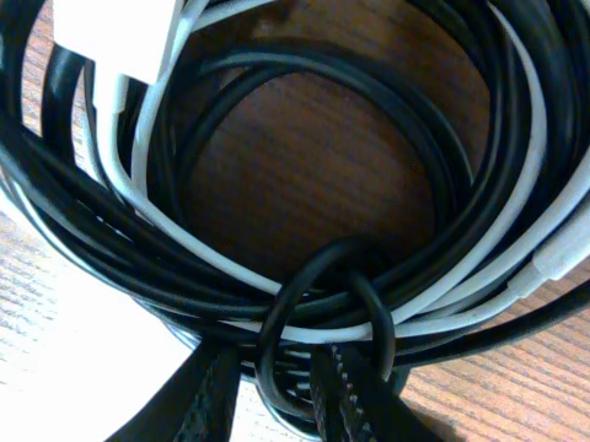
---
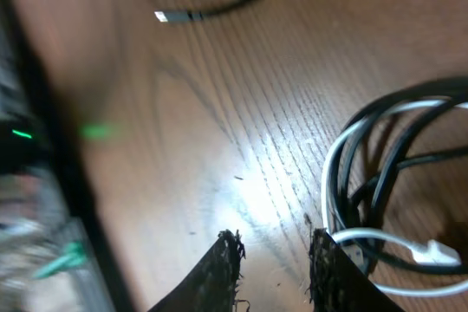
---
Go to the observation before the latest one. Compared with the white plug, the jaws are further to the right in the image.
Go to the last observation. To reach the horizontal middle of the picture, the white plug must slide left.
